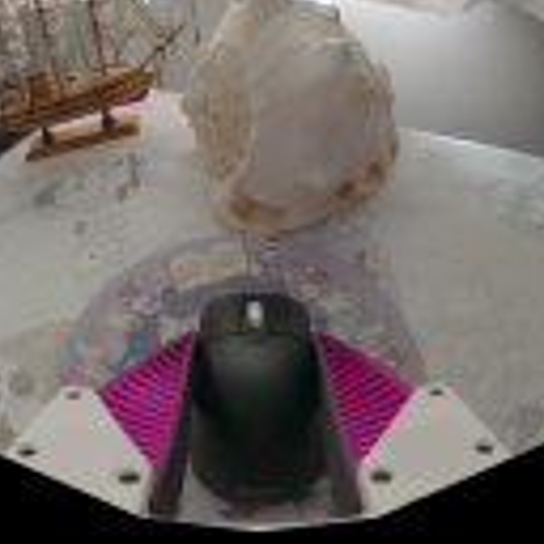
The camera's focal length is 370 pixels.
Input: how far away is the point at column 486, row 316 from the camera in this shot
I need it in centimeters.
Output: 23.0 cm
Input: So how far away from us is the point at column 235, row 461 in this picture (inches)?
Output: 5.4 in
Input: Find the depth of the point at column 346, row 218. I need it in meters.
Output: 0.285 m
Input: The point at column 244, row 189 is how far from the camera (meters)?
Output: 0.264 m
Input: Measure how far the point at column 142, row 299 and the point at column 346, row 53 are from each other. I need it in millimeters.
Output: 197 mm
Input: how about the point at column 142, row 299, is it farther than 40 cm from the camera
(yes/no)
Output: No
